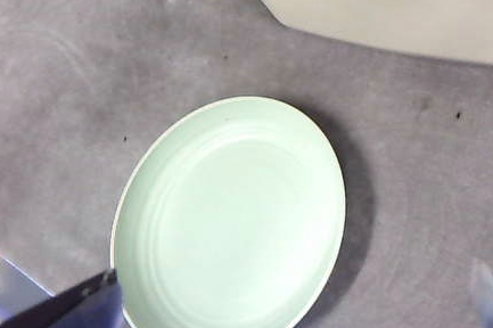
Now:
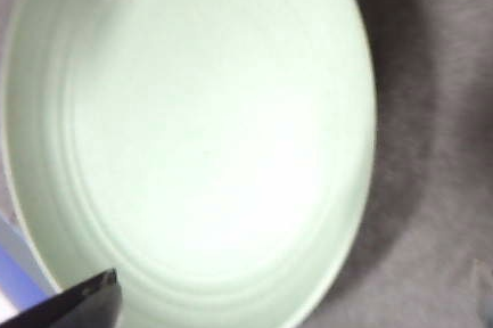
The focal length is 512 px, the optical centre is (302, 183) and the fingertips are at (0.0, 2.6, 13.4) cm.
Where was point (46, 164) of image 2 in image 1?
[136, 262]
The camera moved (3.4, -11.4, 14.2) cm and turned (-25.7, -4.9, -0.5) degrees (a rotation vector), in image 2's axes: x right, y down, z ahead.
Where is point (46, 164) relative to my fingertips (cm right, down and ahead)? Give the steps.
Same point in image 1: (136, 262)
Lens distortion: small
Corrected for the turn = (136, 262) rotated by (25.7, 4.9, 0.5) degrees = (180, 27)
Shift in y = 27 − 164 = -137 px
Pixels from centre = 27 − 183 = -156 px
Depth = (focal length × move down − pixels from centre × move ahead) / shift = (512 × (-11.4) − (-156) × 14.2) / (-137) = (-5836.8 − (-2215.2)) / (-137) = -3621.6 / (-137) = 26.4 cm
Right of the camera = (x − centre x) × depth / focal length = (46 − 302) × 26.4 / 512 = -13.2 cm
Down from the camera = (y − centre y) × depth / focal length = (164 − 183) × 26.4 / 512 = -1.0 cm
From the fingertips = (right, down, depth) − fingertips = (-13.2, -1.0, 26.4) − (0.0, 2.6, 13.4) = (-13.2, -3.6, 13.0) cm
Is that point where the fingertips would close? no
